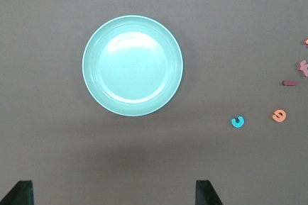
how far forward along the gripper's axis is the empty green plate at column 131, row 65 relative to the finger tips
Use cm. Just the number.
39.7
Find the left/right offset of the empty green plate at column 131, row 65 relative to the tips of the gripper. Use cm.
right by 0.7
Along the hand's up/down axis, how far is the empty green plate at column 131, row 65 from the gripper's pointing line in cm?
up by 6.2
